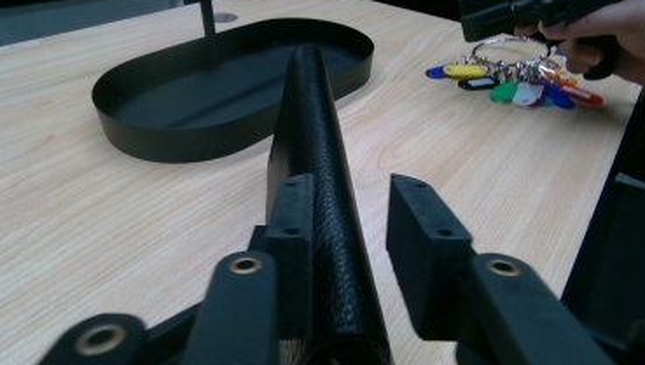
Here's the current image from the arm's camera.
### what depth is the keys at (513, 84) at
40.8 cm

### Ranking the surface at (560, 112) and the surface at (13, 158) by distance from the camera, which comes out farther?
The surface at (560, 112)

### Pick the farther one: the surface at (144, 297) or the surface at (187, 81).
The surface at (187, 81)

### Compare the surface at (133, 309) with the surface at (551, 255): which one is closer to the camera?
The surface at (133, 309)

### Camera-to-surface at (385, 102) range?
37.8 cm

### How far does the keys at (513, 84) sit from the surface at (560, 112)?
5.6 cm

